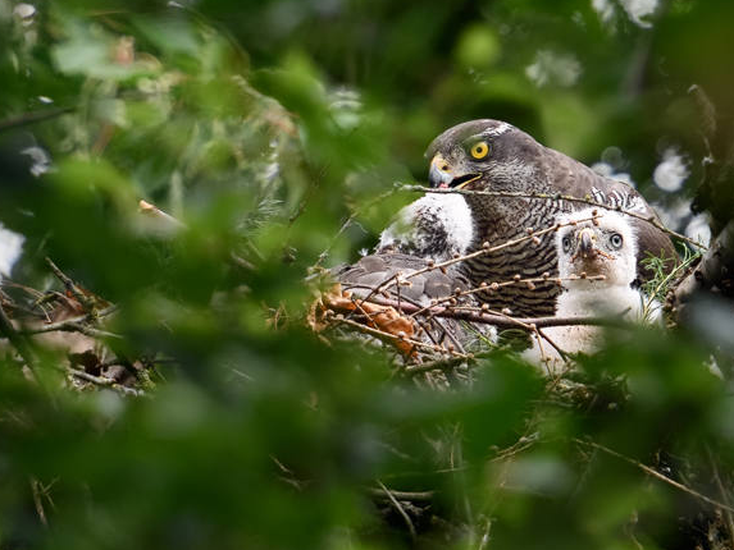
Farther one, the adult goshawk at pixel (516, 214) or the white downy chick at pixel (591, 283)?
The adult goshawk.
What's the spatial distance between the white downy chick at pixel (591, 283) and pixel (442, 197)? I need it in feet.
1.3 feet.
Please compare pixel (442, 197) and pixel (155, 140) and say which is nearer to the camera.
Pixel (155, 140).
